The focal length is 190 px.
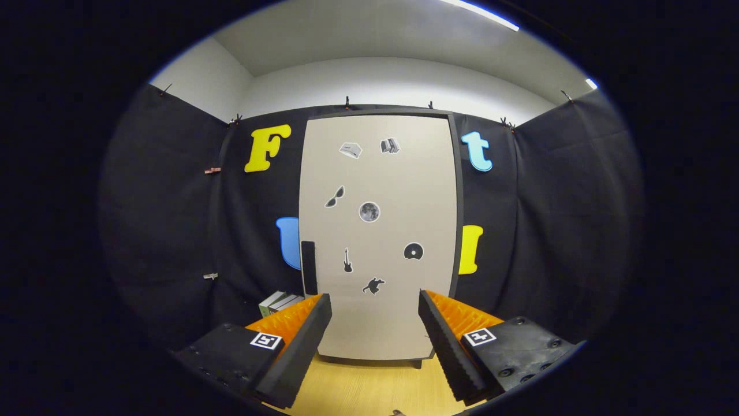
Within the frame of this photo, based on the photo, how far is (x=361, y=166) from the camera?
1.425 feet

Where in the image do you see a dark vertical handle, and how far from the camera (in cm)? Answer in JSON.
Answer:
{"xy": [309, 267], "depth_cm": 43.4}

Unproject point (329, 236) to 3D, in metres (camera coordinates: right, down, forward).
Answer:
(-0.105, 0.056, 0.439)

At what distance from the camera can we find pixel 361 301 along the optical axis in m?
0.429

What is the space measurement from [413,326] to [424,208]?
14.14 inches

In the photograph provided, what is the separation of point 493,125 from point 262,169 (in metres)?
1.444

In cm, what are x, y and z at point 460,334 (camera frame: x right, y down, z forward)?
(4.7, 7.4, 7.5)

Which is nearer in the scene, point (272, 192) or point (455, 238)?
point (455, 238)

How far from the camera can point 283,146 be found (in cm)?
95.8

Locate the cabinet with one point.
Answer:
(378, 353)

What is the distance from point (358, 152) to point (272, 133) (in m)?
0.889

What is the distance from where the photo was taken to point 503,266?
899mm

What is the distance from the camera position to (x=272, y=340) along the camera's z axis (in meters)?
0.061

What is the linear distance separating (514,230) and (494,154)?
20.17 inches

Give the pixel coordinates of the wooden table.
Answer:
(369, 387)

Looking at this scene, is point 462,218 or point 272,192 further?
point 272,192

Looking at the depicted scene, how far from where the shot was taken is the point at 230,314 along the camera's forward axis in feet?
2.639

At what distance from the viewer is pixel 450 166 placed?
40.7 centimetres

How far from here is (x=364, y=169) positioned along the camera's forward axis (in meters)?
0.433
